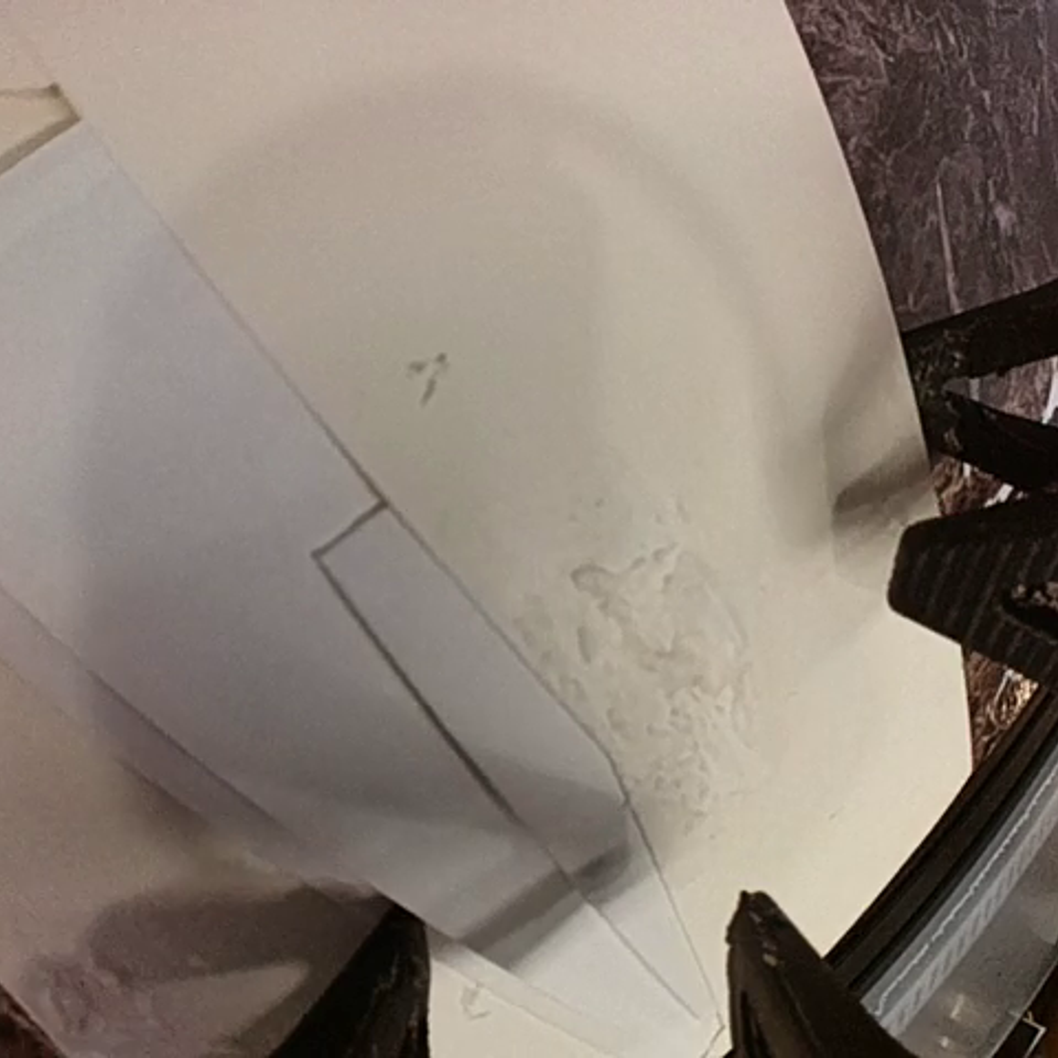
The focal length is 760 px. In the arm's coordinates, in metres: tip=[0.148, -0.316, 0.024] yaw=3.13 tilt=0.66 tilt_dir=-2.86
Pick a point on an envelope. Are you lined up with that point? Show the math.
Envelope: pixel (565, 307)
Going straight down, the gripper lands at: (498, 859)
Offset right in the picture ~ 0.014 m
Offset up in the picture ~ 0.080 m
Picture right, in the arm's axes = (cos(yaw), sin(yaw)) = (cos(3.13), sin(3.13)) = (-1.000, 0.012)
Picture up, in the arm's axes = (-sin(yaw), cos(yaw)) = (-0.012, -1.000)
Move = offset right * picture right + offset up * picture up = 0.014 * (-1.000, 0.012) + 0.080 * (-0.012, -1.000) = (-0.015, -0.080) m
New position = tip + move = (0.148, -0.316) + (-0.015, -0.080) = (0.133, -0.396) m
Length of the move = sqrt((-0.015)**2 + (-0.080)**2) = 0.081 m
Lined up (within 0.02 m)? 0.081 >= 0.02, so no
